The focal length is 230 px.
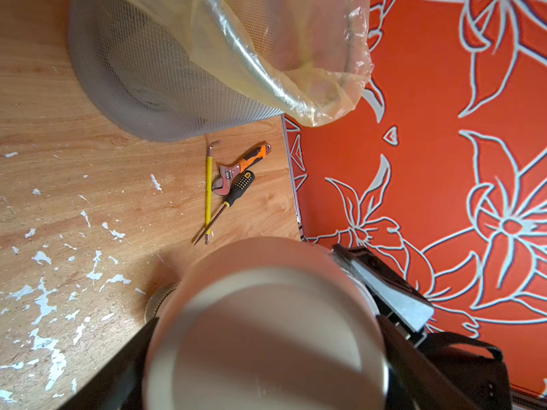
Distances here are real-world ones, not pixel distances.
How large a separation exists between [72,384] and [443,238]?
719 millimetres

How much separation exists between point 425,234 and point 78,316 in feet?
2.258

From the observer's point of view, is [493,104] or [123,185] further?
[493,104]

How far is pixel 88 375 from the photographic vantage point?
0.298 m

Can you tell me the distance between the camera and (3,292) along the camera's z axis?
240 mm

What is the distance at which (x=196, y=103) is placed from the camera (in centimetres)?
25.0

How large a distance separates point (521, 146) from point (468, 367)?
1.402 ft

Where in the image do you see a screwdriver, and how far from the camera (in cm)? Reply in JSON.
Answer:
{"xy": [231, 199], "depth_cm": 47.1}

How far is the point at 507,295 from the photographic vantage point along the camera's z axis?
511 mm

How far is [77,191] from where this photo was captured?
289 millimetres

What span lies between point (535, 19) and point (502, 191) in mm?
280

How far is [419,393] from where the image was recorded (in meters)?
0.067

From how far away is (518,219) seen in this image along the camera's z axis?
1.542 feet

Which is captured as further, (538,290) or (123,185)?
(538,290)

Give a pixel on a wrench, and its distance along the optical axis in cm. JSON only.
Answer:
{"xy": [242, 167], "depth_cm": 50.4}

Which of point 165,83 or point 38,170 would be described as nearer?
point 165,83

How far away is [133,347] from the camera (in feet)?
0.252

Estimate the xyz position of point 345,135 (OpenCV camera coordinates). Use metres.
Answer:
(0.196, -0.182, 0.637)

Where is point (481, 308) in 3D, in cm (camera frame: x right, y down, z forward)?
(47.2, 22.1, 54.6)
